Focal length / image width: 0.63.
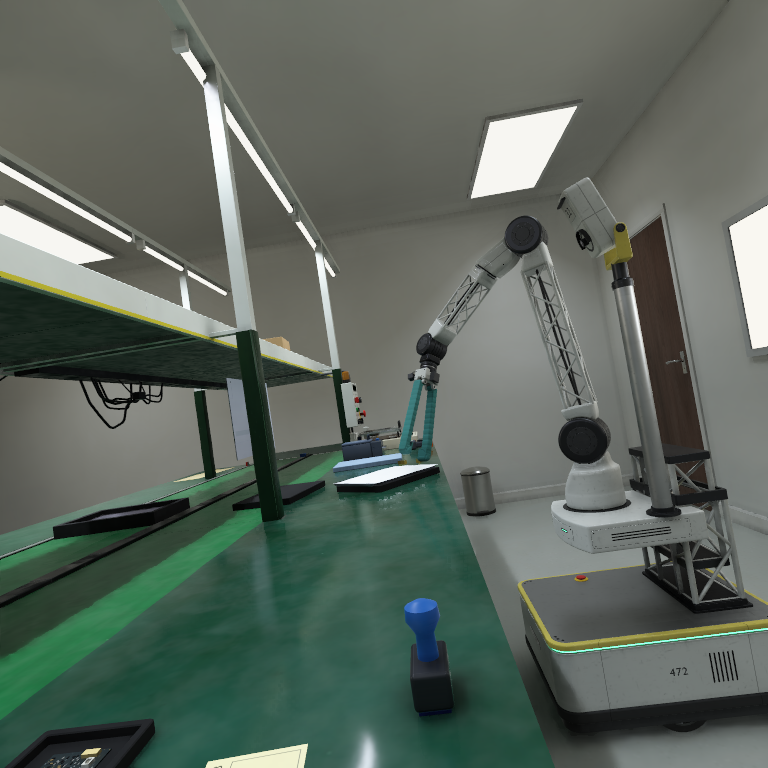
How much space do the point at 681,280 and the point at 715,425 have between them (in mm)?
938

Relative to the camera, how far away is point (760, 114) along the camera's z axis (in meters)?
2.294

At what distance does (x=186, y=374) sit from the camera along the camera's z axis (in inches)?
82.48

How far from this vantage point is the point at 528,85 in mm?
2803

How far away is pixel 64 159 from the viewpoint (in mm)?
2829

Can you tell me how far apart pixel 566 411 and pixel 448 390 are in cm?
289.6

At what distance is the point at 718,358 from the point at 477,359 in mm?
1947

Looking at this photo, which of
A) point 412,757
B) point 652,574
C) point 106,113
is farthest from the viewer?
point 106,113

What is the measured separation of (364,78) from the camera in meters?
2.532

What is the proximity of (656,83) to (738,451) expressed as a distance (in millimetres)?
2254

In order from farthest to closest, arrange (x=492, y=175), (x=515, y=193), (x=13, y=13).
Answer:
(x=515, y=193), (x=492, y=175), (x=13, y=13)

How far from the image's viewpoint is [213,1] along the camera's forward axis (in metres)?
1.946

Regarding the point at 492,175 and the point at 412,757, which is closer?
the point at 412,757

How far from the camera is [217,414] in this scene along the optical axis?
463.7 cm

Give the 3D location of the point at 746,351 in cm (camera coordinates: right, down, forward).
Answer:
(193.4, -17.3, 261.8)

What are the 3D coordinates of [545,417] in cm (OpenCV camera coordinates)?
(145.6, 30.2, 442.4)

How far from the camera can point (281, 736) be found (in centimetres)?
38.9

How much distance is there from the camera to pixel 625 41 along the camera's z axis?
255.5 centimetres

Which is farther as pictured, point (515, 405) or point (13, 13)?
point (515, 405)

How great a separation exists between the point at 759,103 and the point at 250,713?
3.084 meters

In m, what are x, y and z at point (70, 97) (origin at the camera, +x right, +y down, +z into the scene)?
(-1.500, -1.371, 2.348)

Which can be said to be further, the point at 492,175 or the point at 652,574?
the point at 492,175

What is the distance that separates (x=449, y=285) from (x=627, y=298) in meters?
3.188
